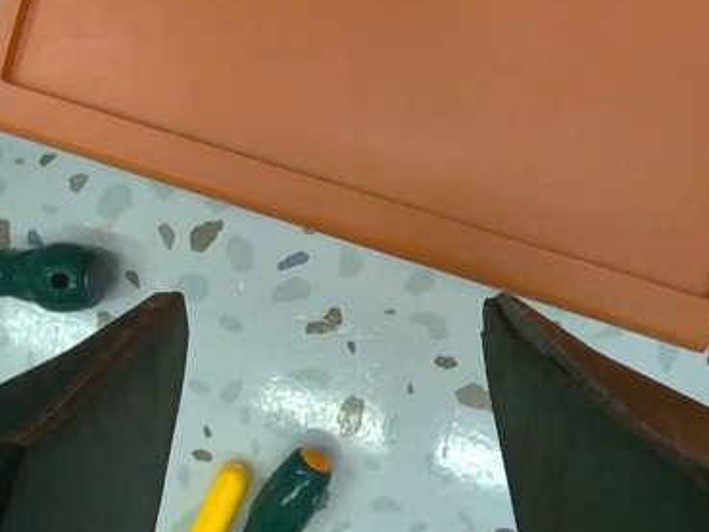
1. Estimate how far pixel column 333, row 521 lies from pixel column 581, row 141 in the physical scene. No need to be exact. Answer in a sentence.
I get 24cm.
2. Depth to pixel column 529, row 507, please. No need to be exact. Answer in a sentence.
The camera is 12cm from pixel column 529, row 507.
3. What distance separates pixel column 298, row 448 from the camera? No need to be exact. Tell me briefly.
Roughly 37cm from the viewpoint.
4. Tell which is farther away: pixel column 333, row 521 or pixel column 581, row 141. Tell me briefly.
Looks like pixel column 333, row 521.
5. pixel column 243, row 360 vs pixel column 112, row 394, which is further away
Answer in a sentence.
Pixel column 243, row 360 is further away.
6. Give an estimate of the distance between pixel column 529, row 507 and pixel column 517, row 246. No need to be exact. Answer in a sentence.
My estimate is 11cm.
